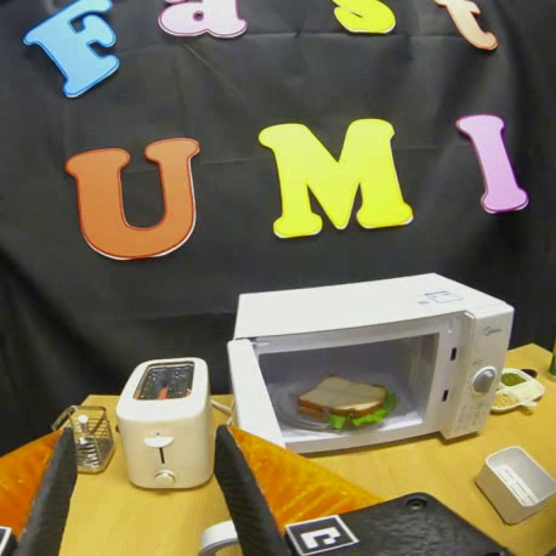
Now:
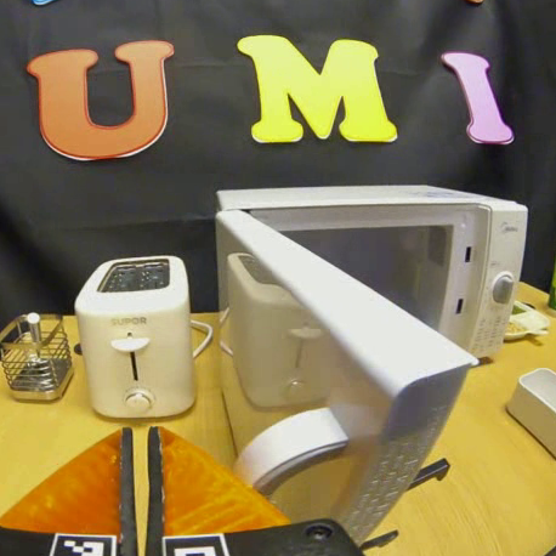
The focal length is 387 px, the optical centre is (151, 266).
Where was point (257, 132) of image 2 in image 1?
[279, 228]
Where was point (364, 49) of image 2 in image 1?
[381, 127]
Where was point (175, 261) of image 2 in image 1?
[199, 363]
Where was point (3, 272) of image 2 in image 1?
[53, 357]
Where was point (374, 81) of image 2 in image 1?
[390, 162]
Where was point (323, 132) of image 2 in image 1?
[341, 222]
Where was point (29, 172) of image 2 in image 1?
[73, 268]
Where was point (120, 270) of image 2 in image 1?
[154, 370]
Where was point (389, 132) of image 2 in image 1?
[404, 215]
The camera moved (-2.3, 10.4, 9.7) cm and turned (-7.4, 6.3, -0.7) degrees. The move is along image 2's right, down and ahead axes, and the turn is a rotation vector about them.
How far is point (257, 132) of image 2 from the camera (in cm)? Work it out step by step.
In image 1: (279, 228)
Lens distortion: too large to triangulate
Estimated depth ≈ 73.6 cm
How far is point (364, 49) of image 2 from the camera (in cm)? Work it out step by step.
In image 1: (381, 127)
Lens distortion: too large to triangulate
Estimated depth ≈ 66.7 cm
